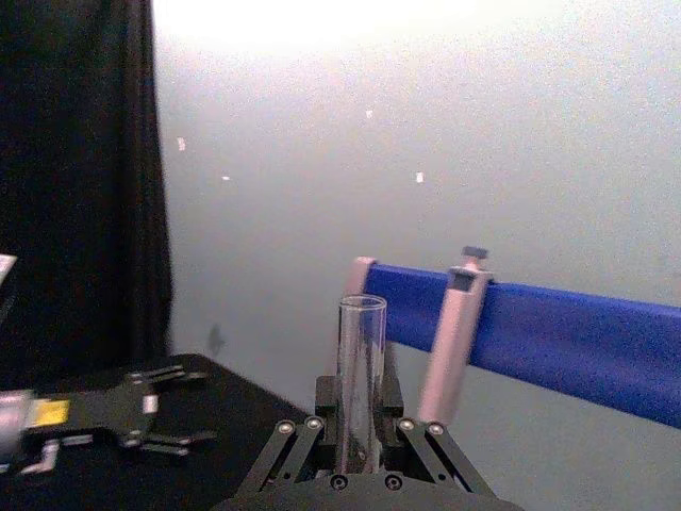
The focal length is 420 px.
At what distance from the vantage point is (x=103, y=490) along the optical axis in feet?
1.51

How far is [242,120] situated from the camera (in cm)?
74.6

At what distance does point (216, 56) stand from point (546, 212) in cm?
67.2

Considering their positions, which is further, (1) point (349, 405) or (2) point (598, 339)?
(2) point (598, 339)

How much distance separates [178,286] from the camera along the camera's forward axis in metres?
0.97

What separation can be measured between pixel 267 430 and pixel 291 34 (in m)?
0.59

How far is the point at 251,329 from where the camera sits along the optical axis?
0.77 metres

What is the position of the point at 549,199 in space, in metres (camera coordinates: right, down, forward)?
(0.200, -0.053, 0.395)

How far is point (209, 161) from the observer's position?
0.83 metres

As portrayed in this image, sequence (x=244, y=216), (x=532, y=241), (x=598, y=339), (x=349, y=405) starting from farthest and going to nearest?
(x=244, y=216)
(x=532, y=241)
(x=598, y=339)
(x=349, y=405)

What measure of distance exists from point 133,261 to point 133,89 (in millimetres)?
384

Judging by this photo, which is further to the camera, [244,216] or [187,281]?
[187,281]

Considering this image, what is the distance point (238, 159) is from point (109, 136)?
365mm

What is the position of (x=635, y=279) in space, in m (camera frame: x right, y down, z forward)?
(0.251, 0.020, 0.351)

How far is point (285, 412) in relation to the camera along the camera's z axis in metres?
0.66

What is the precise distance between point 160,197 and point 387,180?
0.65 metres

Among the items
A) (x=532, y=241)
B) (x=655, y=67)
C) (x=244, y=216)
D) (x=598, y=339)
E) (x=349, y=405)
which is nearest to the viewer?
(x=349, y=405)

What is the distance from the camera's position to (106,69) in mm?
896

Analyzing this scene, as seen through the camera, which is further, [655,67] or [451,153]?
[451,153]

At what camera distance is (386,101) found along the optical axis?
0.52 m

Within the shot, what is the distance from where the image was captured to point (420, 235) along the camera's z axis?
1.642 ft

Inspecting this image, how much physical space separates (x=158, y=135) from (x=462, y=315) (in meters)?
0.90

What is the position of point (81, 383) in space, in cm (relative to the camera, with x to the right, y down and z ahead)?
(-44.5, 22.2, 71.9)
